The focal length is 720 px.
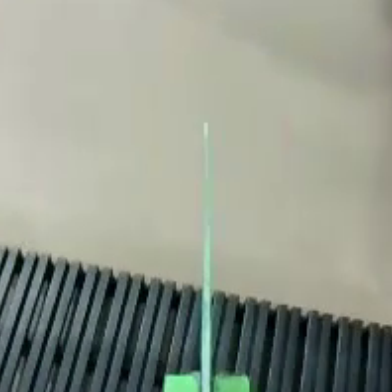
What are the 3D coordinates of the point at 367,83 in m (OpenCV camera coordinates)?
(0.114, -0.075, 0.460)

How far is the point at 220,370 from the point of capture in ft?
1.072

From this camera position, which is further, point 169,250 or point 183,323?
point 169,250

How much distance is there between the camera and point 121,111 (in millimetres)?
427

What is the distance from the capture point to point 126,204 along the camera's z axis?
0.392 meters

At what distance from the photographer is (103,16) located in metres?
0.471

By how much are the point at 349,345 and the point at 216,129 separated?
6.14 inches

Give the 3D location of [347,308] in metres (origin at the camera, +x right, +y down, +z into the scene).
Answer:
(0.081, 0.059, 0.371)

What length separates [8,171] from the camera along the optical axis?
1.304ft

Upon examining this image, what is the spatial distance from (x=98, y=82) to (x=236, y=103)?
88 millimetres

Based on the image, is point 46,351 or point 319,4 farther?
point 319,4

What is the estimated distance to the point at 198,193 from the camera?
0.400m

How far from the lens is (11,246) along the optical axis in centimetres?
37.1

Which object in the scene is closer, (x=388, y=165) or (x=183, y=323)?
(x=183, y=323)

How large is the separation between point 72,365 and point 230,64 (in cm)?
22.8

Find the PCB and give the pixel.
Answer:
(206, 250)

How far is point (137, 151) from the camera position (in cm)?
41.3

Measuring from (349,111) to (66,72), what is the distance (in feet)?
0.595
